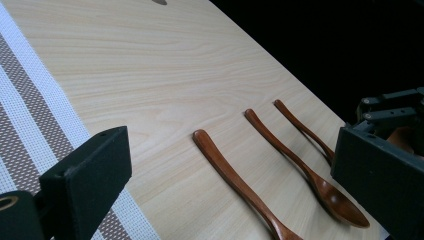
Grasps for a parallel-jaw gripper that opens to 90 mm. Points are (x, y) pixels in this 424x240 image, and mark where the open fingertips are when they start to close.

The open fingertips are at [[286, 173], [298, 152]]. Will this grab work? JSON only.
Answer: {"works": true}

